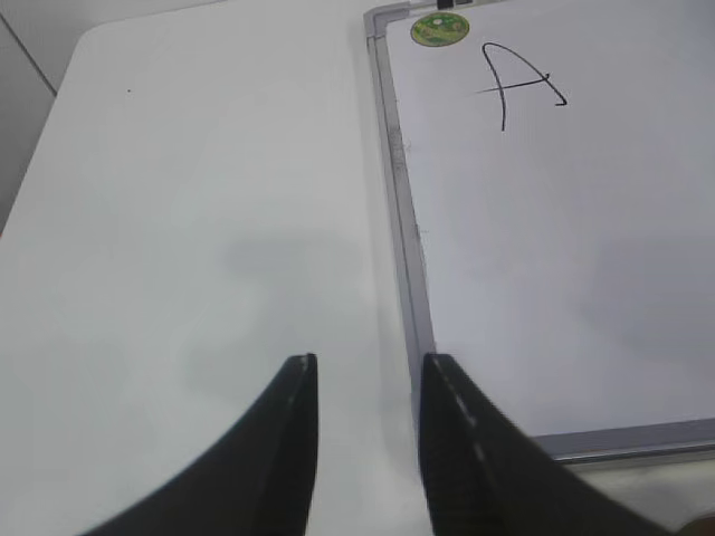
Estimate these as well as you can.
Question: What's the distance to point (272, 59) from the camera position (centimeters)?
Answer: 54.1

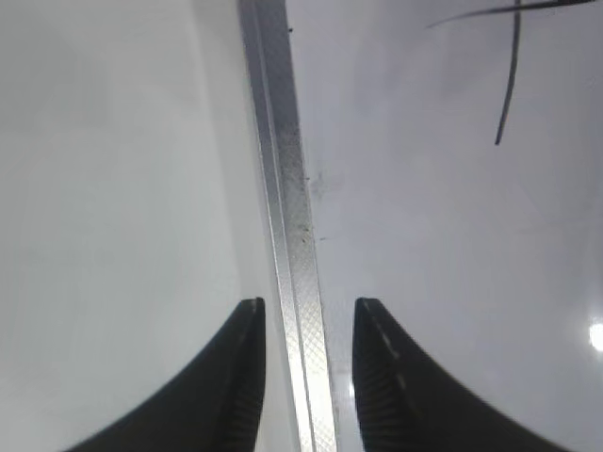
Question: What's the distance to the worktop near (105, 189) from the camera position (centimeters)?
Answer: 19.6

